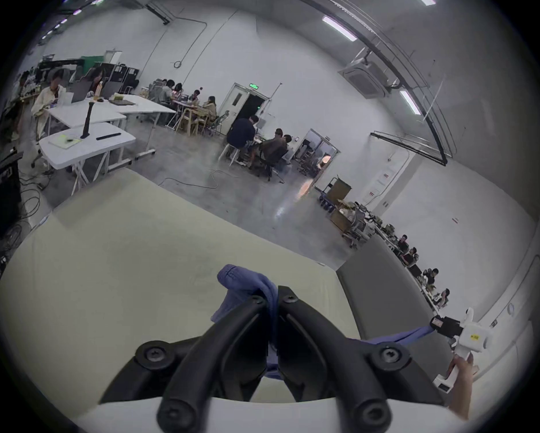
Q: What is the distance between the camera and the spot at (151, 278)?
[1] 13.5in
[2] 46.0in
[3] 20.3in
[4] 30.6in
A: 3
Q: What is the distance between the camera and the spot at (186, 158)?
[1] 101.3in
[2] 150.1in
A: 1
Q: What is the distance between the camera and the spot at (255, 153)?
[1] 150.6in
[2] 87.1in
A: 1
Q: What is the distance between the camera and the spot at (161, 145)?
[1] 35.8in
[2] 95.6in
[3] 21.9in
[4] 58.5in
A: 2
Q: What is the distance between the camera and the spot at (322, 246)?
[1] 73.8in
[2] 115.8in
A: 2
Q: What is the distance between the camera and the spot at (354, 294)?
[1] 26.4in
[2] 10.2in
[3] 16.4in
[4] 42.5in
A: 4
